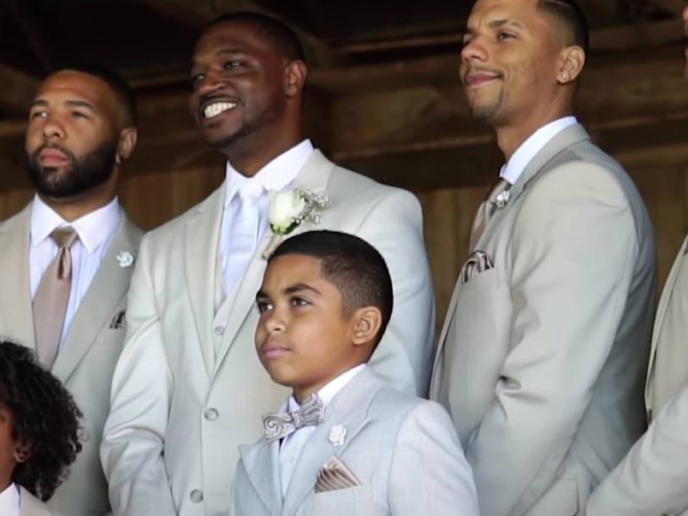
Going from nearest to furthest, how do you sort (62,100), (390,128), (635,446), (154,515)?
(635,446), (154,515), (62,100), (390,128)

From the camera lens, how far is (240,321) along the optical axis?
150 inches

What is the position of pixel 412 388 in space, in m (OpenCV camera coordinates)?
(0.15, 0.27, 3.73)

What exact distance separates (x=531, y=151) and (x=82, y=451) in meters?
1.29

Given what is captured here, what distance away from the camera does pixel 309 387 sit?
127 inches

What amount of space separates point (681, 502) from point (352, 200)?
1138 mm

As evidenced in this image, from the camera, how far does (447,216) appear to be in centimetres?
640

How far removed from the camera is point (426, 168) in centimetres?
637

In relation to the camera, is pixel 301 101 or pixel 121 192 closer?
pixel 301 101

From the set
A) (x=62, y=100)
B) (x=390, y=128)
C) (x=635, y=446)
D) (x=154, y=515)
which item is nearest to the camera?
(x=635, y=446)

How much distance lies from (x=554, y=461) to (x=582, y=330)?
0.26m

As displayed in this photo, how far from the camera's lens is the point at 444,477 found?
9.97 feet

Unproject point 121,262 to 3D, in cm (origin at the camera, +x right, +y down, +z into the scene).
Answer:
(-55, 1, 432)

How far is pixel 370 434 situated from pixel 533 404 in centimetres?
38

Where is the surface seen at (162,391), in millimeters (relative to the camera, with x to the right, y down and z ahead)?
(-407, 299, 3940)

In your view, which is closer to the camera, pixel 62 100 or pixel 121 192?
pixel 62 100

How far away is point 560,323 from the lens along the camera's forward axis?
3.36m

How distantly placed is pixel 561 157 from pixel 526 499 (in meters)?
0.73

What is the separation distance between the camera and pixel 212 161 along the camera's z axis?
6656 millimetres

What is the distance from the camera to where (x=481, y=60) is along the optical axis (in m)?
3.82

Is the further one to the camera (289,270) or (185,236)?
(185,236)

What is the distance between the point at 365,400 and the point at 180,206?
3.66 metres

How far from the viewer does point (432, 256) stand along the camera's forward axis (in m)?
6.44
